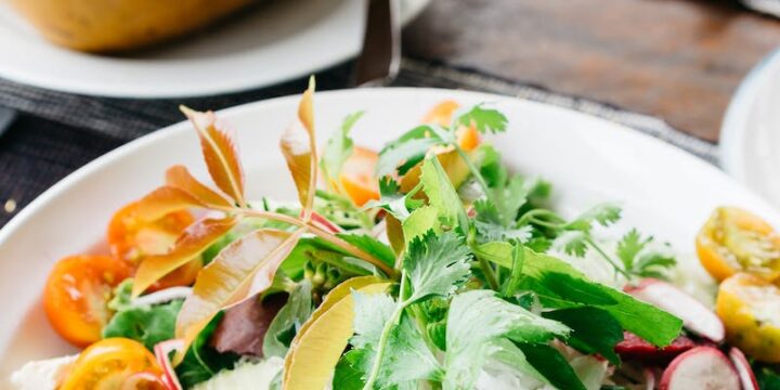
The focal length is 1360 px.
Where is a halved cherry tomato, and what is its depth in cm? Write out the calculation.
Location: (151, 242)
Edges: (112, 218), (198, 271)
Size in the image = √((198 − 112)² + (271 − 218)²) = 101 px
Physical size ≈ 3.4 cm
Depth = focal length × physical size ÷ size in the image = 1360 × 3.4 ÷ 101 = 45.8 cm
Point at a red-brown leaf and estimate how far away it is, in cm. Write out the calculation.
Location: (302, 152)
Edges: (306, 219), (310, 82)
Size in the image = √((310 − 306)² + (219 − 82)²) = 137 px
Physical size ≈ 4.0 cm
Depth = focal length × physical size ÷ size in the image = 1360 × 4.0 ÷ 137 = 39.7 cm
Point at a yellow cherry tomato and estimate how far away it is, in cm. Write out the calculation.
Location: (361, 176)
Edges: (360, 146), (361, 205)
Size in the image = √((361 − 360)² + (205 − 146)²) = 59 px
Physical size ≈ 2.0 cm
Depth = focal length × physical size ÷ size in the image = 1360 × 2.0 ÷ 59 = 46.1 cm
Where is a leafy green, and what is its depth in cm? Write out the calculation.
Location: (572, 297)
Edges: (477, 247), (678, 334)
Size in the image = √((678 − 477)² + (334 − 247)²) = 219 px
Physical size ≈ 6.0 cm
Depth = focal length × physical size ÷ size in the image = 1360 × 6.0 ÷ 219 = 37.3 cm
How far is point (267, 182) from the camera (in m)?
0.490
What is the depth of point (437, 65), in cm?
60.2
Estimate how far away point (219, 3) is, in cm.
57.7
